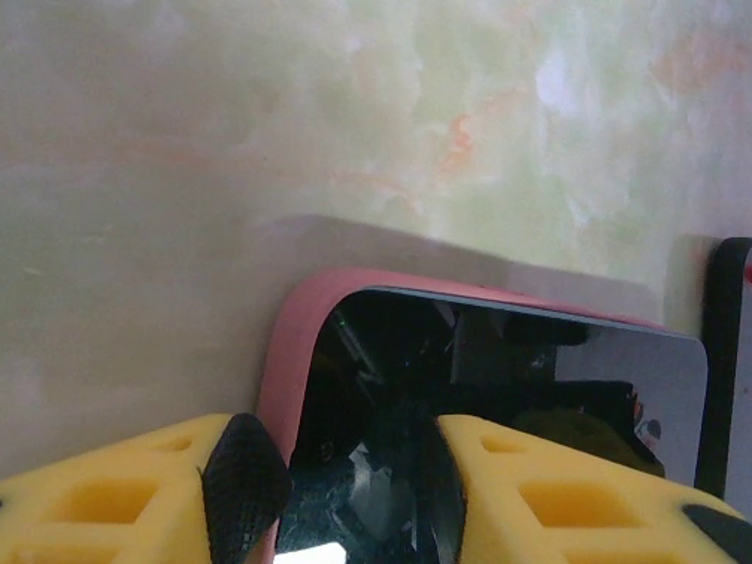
[INFO] the flat black slab located at (751, 388) camera range (centimetres): 22
[INFO] the glossy black phone located at (509, 381) camera range (centimetres): 12
[INFO] the flat black slab located at (751, 388) side relative to gripper (left/right): right
[INFO] the glossy black phone located at (509, 381) lateral displacement (centimetres): right by 4
